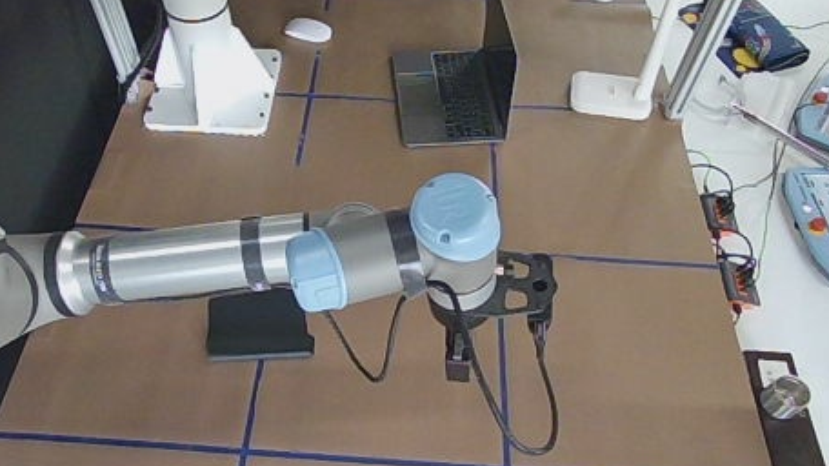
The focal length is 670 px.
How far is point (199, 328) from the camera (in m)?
1.148
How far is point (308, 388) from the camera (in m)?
1.083
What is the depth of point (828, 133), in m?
1.497
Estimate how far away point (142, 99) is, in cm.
145.9
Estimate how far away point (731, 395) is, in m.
1.075
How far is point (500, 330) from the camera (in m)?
1.145
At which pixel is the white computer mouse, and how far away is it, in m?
(297, 28), 1.597 m
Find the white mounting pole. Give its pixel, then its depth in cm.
(209, 77), 137.6 cm
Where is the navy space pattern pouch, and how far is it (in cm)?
(757, 39), 172.3 cm
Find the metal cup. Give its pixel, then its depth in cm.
(782, 397), 108.1 cm
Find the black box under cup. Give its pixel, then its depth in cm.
(797, 457), 105.7 cm
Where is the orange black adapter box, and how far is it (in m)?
(720, 212), 1.380 m
